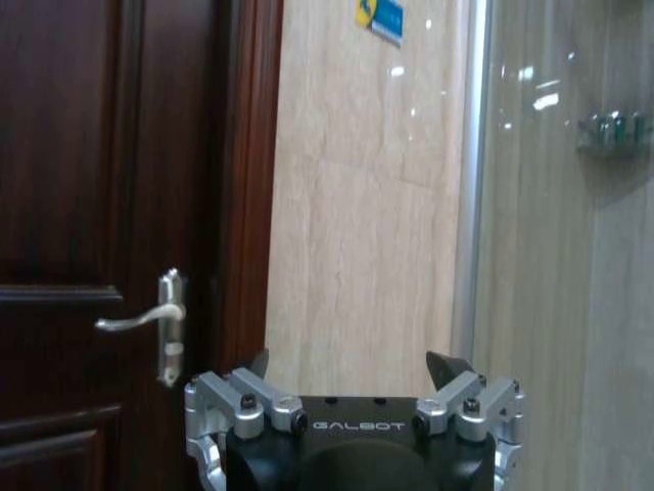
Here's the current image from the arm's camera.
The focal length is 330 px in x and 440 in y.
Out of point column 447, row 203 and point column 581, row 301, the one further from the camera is point column 581, row 301.
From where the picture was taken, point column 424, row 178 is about 0.772 m away.
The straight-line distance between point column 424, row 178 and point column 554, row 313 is 0.698 m.
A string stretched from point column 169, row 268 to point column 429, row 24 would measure 0.687 m.
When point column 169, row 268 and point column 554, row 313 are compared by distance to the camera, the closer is point column 169, row 268.
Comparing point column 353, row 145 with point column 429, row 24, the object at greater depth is point column 429, row 24.
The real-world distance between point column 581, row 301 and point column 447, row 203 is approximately 0.760 m.
